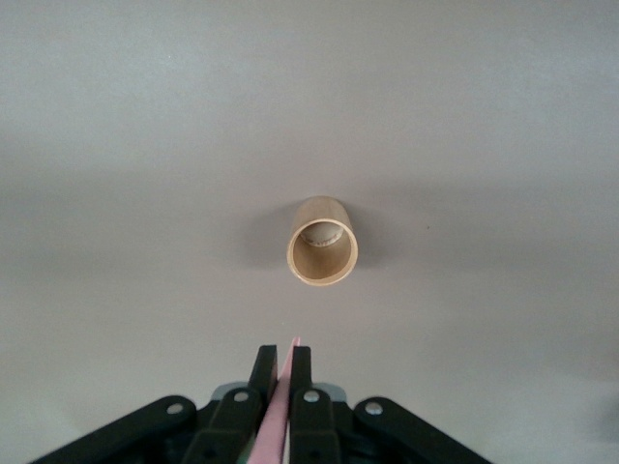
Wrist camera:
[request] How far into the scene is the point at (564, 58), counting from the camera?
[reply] I'd estimate 47.3 centimetres.
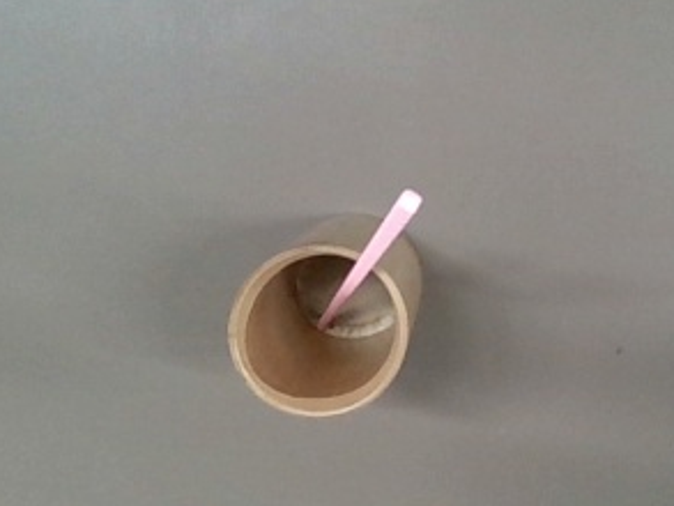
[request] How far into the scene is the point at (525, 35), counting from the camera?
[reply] I'd estimate 48.9 centimetres.
